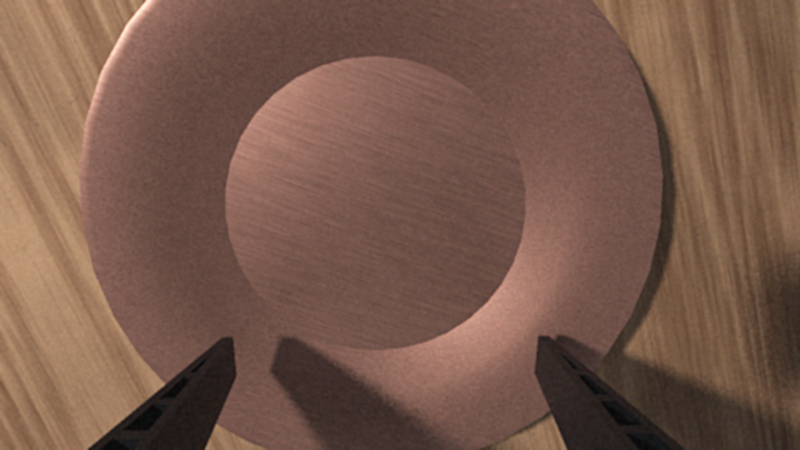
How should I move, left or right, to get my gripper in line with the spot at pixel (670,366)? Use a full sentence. The spot at pixel (670,366) is positioned to the gripper's right.
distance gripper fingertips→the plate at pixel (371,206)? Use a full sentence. The distance from the fingertips to the plate is 0.052 m.
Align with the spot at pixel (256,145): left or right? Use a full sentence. To reach the spot at pixel (256,145), the hand has to go left.
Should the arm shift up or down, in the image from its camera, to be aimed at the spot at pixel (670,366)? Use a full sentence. Going by the hand-eye camera, the hand must shift toward the spot at pixel (670,366) down.
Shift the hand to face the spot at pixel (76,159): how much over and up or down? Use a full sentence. Relative to where the gripper currently aims, the spot at pixel (76,159) lies 0.110 m left and 0.063 m up.
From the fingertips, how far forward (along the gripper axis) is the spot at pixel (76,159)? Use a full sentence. Along the tool axis, the spot at pixel (76,159) sits beyond the tool tip by 0.030 m.
